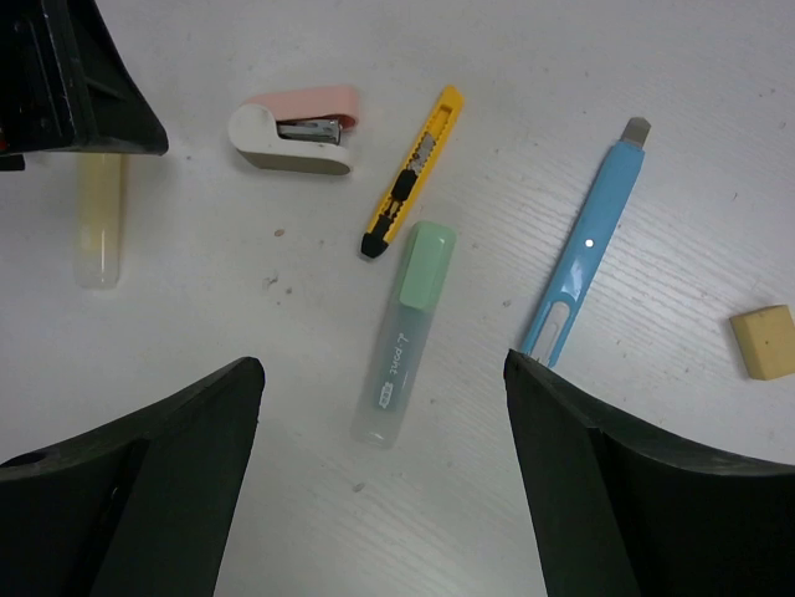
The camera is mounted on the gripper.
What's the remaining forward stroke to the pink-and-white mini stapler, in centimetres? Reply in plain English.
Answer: Around 15.0 cm to go.
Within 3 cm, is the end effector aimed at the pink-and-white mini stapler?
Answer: no
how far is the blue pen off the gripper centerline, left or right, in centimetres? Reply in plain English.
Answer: Best guess: 9.8 cm right.
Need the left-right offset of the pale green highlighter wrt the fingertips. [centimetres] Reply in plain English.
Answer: Maybe 0.7 cm right.
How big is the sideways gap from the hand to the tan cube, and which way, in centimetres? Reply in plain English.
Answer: 18.0 cm right or so.
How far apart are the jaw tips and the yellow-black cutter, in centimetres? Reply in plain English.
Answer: 13.9 cm.
